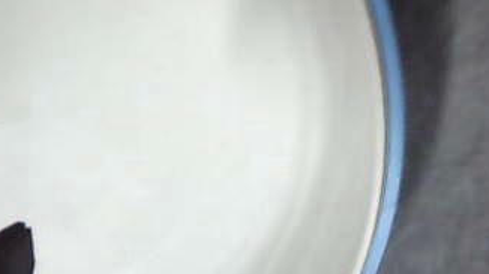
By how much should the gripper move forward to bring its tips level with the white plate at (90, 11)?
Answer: Still 3.1 inches.
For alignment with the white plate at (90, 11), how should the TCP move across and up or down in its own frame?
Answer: The gripper should go 2.1 inches left and 0.9 inches up.
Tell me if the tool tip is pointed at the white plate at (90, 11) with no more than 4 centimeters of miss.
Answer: no
